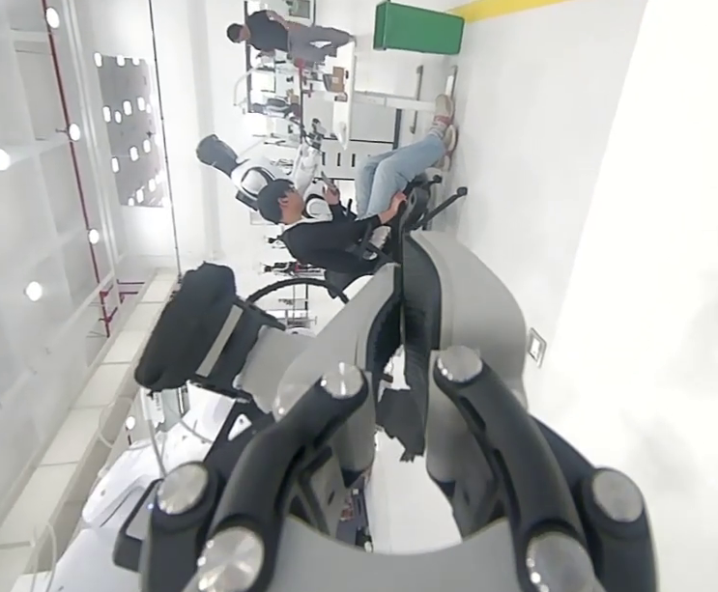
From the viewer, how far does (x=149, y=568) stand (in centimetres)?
6.7

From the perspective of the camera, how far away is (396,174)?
2373 mm

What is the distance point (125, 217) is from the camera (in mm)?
7429

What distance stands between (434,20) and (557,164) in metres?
1.293

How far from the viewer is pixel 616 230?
15.69 inches

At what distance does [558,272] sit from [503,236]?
0.439 metres

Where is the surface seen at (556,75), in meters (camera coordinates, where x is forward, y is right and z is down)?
(1.491, 0.749, -0.837)

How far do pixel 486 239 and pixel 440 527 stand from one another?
1873 mm

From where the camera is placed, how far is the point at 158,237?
25.018ft

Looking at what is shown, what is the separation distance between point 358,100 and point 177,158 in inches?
223.91

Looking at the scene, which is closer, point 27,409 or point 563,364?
point 563,364

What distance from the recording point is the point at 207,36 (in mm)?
6835

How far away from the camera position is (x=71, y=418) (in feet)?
20.760

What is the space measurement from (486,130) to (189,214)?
650.6 cm

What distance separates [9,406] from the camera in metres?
5.564

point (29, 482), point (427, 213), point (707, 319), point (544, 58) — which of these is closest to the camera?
point (707, 319)

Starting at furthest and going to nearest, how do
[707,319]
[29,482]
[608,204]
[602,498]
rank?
[29,482] → [608,204] → [707,319] → [602,498]

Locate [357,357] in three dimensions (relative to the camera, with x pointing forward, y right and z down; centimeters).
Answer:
(9.6, 0.0, 1.3)

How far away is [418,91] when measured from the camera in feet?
9.494

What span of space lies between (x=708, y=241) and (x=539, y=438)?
1.115ft

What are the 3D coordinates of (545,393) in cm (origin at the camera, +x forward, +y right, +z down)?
(52.6, 23.5, 11.9)

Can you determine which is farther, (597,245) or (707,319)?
(597,245)

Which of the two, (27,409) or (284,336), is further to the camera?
(27,409)
